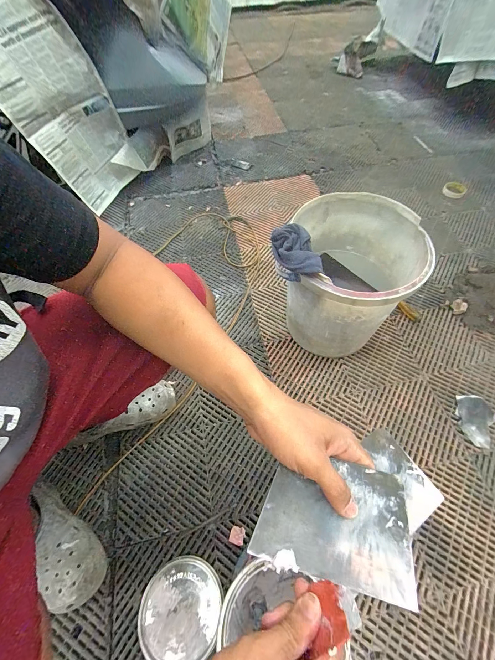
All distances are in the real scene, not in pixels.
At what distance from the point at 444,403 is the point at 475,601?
0.378 metres

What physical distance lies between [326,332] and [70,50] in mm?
1080

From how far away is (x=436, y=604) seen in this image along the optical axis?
0.446 metres

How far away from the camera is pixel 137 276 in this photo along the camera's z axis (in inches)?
11.42

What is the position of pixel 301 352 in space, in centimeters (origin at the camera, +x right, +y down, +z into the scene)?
(16.1, 6.8, 74.8)

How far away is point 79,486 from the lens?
608 millimetres

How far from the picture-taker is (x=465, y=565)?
18.56 inches

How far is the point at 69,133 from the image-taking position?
921 millimetres

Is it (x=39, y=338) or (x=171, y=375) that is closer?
(x=39, y=338)

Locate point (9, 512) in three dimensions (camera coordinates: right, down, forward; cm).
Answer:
(-28.3, 21.9, 32.1)

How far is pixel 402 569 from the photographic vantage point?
21.3 cm

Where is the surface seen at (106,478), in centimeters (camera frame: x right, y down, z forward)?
(-32.6, 34.8, 61.6)

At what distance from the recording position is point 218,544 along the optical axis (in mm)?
533

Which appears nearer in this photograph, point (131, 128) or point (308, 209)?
point (308, 209)

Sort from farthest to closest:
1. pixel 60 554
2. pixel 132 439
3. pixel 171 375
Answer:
pixel 171 375 → pixel 132 439 → pixel 60 554

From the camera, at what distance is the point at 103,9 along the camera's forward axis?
764 mm

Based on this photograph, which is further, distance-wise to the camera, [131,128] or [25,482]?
[131,128]

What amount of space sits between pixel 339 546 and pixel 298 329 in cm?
52.2

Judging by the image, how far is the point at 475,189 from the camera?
3.576 ft

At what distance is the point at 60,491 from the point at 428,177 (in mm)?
1739

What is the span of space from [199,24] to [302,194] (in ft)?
2.255

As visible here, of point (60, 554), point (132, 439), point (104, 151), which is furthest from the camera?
point (104, 151)

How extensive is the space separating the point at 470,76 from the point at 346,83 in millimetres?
882
